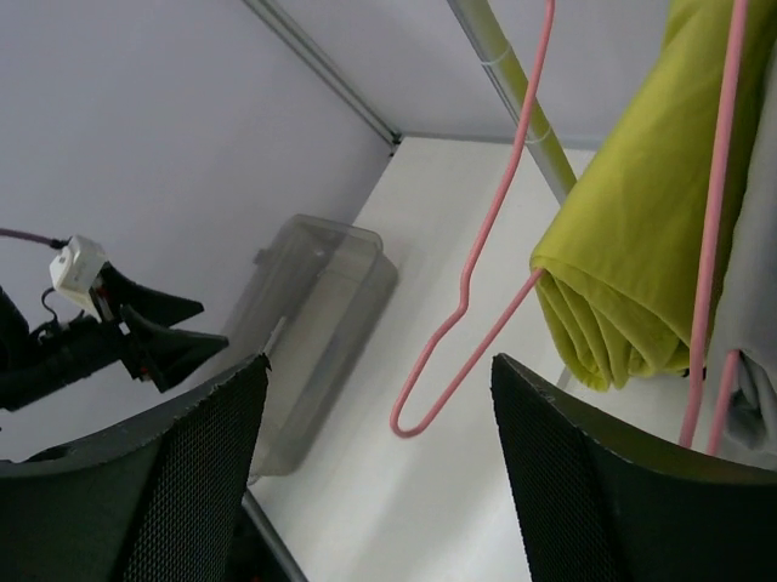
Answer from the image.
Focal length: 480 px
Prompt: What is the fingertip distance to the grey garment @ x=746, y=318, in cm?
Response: 16.4

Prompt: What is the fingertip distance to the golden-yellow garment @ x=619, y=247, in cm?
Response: 18.7

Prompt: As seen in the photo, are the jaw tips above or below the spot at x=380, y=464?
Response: above

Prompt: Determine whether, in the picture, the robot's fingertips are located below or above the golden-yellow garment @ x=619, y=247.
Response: below

